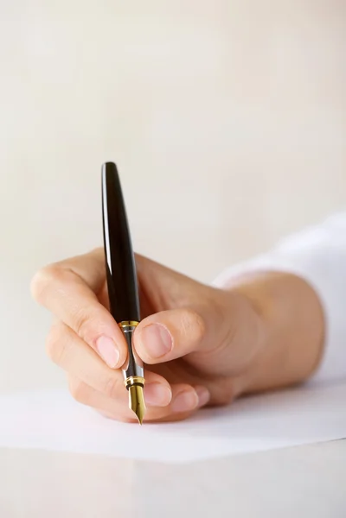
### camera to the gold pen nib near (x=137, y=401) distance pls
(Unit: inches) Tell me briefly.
17.3 inches, roughly.

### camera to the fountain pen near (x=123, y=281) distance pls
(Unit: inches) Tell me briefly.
19.0 inches, roughly.

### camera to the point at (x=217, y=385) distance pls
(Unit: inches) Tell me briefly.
21.5 inches, roughly.

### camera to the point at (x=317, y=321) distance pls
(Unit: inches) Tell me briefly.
24.0 inches, roughly.

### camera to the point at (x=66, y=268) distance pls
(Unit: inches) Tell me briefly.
20.7 inches, roughly.

